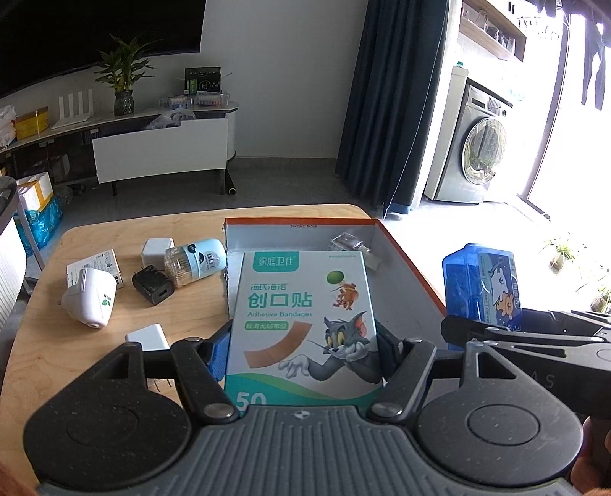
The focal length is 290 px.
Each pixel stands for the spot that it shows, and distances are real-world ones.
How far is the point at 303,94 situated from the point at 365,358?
157.9cm

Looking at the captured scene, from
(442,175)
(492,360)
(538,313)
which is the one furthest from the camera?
(442,175)

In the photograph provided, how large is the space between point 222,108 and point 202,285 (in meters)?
1.03

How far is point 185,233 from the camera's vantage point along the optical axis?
0.40m

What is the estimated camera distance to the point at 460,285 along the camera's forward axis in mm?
159

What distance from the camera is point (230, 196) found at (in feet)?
4.21

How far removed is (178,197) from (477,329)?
133.5 cm

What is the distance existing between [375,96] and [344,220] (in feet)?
3.59

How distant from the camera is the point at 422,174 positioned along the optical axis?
1.25m

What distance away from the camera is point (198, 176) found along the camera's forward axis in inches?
55.92

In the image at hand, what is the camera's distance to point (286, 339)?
11.6 centimetres

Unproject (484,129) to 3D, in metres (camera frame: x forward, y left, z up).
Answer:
(1.340, -1.092, 0.808)

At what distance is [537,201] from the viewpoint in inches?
69.23

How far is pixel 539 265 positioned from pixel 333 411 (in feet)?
6.10

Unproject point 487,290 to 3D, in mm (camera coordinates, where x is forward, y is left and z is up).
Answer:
(147, -112, -17)

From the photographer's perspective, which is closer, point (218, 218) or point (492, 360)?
point (492, 360)

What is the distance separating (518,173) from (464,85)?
1.06 meters

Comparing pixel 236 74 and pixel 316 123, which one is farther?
pixel 316 123

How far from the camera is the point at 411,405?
0.06m

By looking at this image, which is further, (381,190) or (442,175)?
(442,175)

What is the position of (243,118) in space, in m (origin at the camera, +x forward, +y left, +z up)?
(1.370, 0.325, 0.771)

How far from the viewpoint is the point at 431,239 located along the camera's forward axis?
4.057 feet

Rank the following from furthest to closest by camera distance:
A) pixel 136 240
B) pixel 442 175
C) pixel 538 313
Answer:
pixel 442 175, pixel 136 240, pixel 538 313
